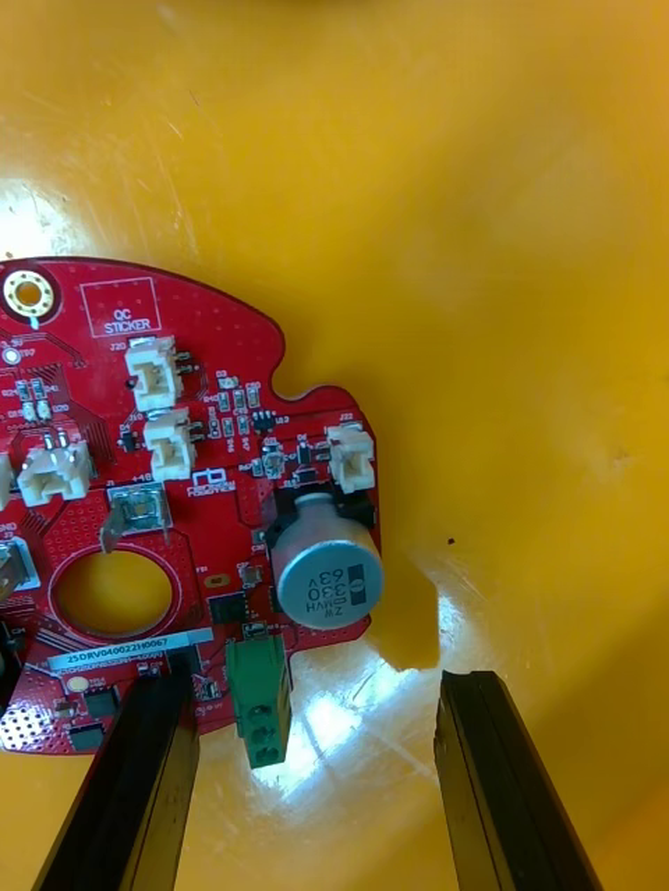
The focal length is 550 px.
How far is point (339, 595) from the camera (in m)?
0.080
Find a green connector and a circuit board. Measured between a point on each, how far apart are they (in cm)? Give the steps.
Green connector: pixel (258, 682), depth: about 9.4 cm
Circuit board: pixel (66, 382), depth: about 7.6 cm
Offset across the image: about 5.6 cm
Depth offset = 9.4 - 7.6 = 1.8 cm
Distance = sqrt(offset across the image^2 + depth offset^2) = sqrt(5.6^2 + 1.8^2) = 5.9 cm
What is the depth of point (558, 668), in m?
0.120
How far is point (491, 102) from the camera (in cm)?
9.0
